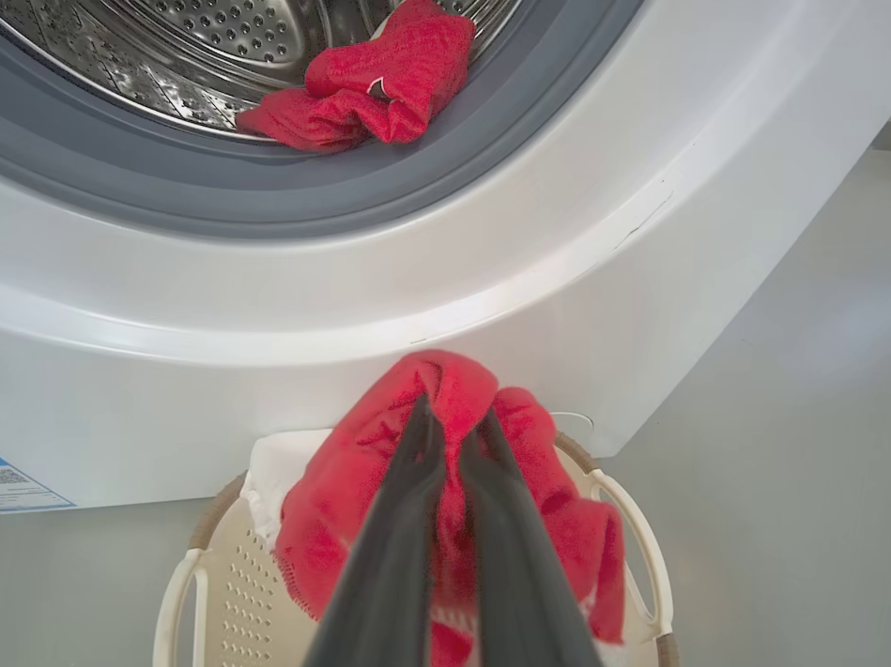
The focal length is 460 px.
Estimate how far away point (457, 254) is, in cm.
25.0
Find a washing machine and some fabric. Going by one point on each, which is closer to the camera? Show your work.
Washing machine: at (148, 282), depth ≈ 23.1 cm
Fabric: at (382, 83), depth ≈ 20.9 cm
Compare the depths: 20.9 < 23.1
Answer: fabric
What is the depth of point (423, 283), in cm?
26.3
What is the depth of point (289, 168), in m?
0.230
